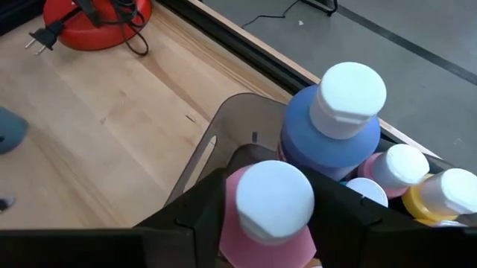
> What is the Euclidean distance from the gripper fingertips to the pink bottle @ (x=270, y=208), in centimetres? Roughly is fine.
3 centimetres.
